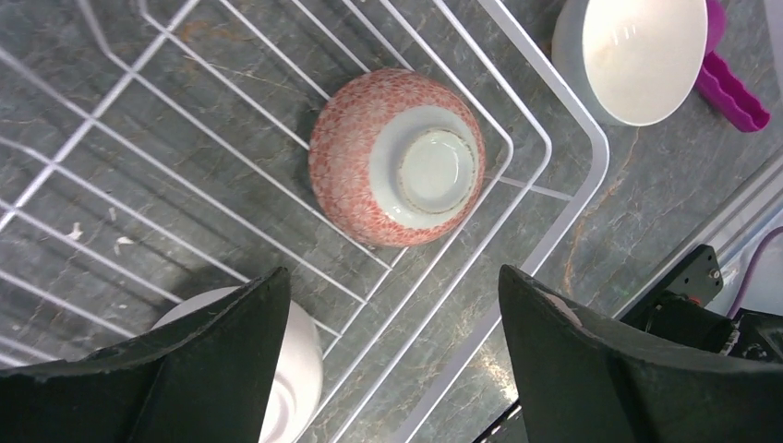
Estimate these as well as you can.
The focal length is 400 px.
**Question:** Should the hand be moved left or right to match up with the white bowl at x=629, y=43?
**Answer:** Right.

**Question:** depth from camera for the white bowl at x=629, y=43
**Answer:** 0.31m.

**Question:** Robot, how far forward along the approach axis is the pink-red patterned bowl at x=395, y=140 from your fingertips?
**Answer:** 0.08m.

